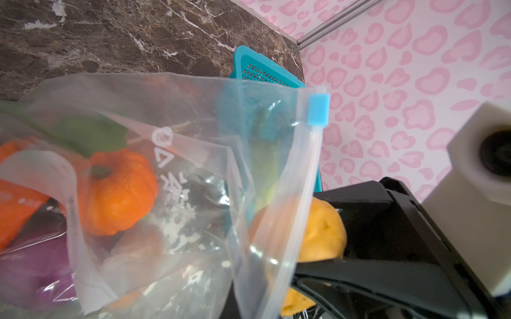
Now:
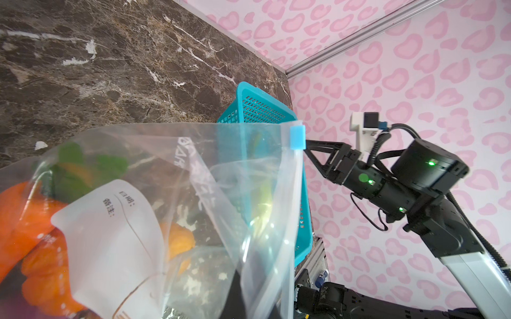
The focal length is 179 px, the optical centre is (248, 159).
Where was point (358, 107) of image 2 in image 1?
[382, 78]
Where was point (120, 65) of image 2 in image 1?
[97, 30]
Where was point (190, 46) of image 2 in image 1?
[182, 10]
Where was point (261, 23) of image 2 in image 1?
out of view
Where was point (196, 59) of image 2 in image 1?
[190, 25]
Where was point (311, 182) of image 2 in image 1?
[325, 165]
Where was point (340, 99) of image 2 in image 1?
[360, 70]
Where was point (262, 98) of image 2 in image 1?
[266, 67]
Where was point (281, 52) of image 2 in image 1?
[291, 17]
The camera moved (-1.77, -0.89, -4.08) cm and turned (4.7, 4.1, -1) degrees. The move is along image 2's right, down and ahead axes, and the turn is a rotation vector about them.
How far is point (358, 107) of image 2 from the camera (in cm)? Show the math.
In image 1: (382, 78)
Lens distortion: small, but non-square pixels can throw off triangulation
Estimated depth ≈ 69.9 cm
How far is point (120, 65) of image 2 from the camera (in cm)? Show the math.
In image 1: (97, 30)
Lens distortion: small, but non-square pixels can throw off triangulation
Estimated depth ≈ 27.9 cm
